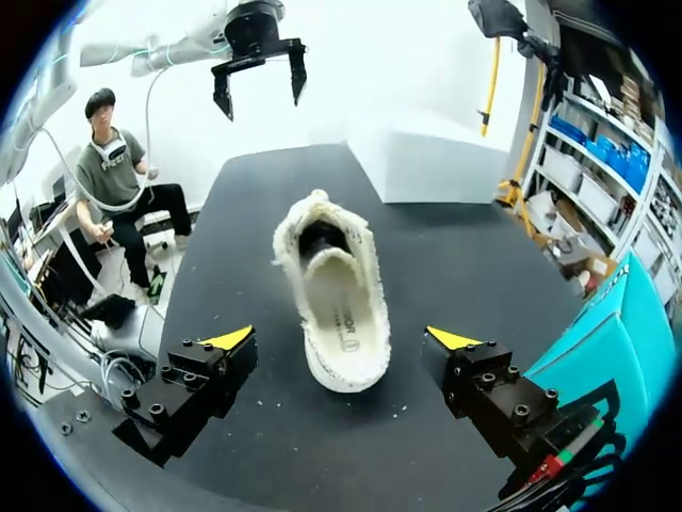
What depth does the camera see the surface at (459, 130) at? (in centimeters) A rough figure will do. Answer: 42 centimeters
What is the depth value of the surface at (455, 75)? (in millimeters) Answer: 1176 millimeters
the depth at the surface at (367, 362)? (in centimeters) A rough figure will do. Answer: 17 centimeters
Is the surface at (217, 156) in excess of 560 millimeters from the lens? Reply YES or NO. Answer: YES
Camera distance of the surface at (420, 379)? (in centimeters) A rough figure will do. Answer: 19 centimeters
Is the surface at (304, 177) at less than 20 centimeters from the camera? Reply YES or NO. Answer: NO
